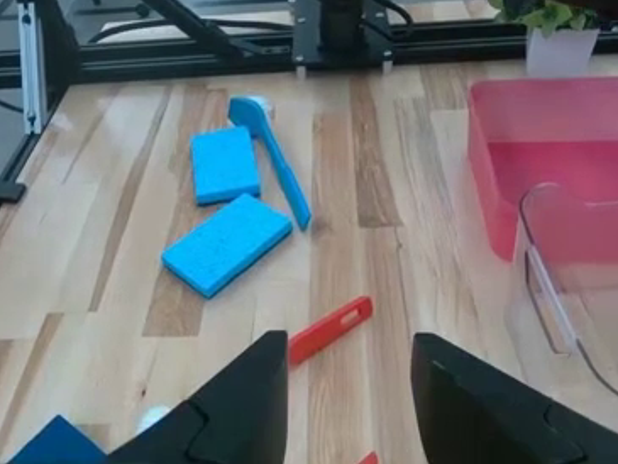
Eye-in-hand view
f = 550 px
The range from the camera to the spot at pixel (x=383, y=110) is 60 cm.
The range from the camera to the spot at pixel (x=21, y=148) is 59 cm.
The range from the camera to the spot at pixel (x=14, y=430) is 36 cm.
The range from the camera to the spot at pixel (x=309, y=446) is 35 cm.
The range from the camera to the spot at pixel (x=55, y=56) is 66 cm.
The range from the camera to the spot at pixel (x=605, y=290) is 42 cm.
